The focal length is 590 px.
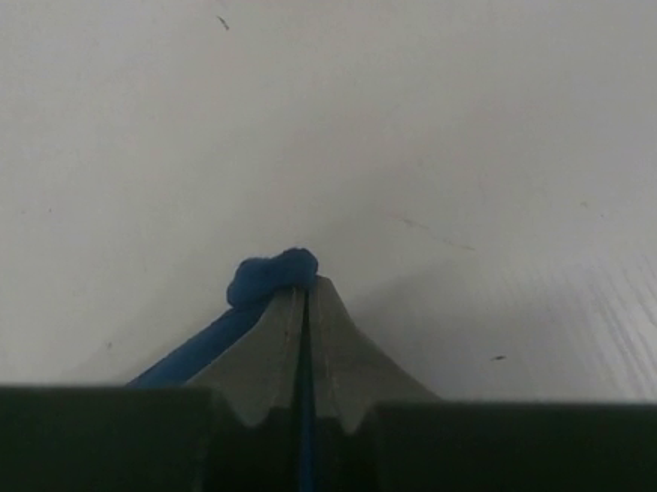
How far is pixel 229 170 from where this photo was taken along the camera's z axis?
0.322 m

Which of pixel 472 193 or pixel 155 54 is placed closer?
pixel 472 193

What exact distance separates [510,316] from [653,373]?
0.057 meters

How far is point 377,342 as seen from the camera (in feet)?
0.907

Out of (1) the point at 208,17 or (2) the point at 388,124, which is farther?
(1) the point at 208,17

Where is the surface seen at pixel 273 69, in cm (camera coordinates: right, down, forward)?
(-3.1, -9.8, 32.4)

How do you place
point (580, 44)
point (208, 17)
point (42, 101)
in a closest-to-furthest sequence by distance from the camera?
point (580, 44), point (208, 17), point (42, 101)

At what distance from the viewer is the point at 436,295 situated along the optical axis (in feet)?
0.887

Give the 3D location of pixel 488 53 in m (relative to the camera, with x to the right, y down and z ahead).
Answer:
(0.077, -0.093, 0.281)

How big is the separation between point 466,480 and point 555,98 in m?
0.266

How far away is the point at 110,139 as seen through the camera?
0.358 metres

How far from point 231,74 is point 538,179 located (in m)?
0.179

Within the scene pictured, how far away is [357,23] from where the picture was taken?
31.0 centimetres

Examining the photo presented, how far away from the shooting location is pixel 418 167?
0.931 feet

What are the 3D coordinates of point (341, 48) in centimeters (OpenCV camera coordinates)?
(0.7, -10.5, 31.0)

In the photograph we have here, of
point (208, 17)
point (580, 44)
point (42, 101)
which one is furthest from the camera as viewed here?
point (42, 101)

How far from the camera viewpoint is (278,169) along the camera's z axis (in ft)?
1.021

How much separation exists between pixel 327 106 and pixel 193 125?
8.3cm

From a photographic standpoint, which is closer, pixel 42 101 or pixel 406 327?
pixel 406 327

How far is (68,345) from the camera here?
1.123 feet

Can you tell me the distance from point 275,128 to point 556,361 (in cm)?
18.0

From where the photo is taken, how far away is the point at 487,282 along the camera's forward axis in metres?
0.263

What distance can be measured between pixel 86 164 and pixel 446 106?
224 millimetres
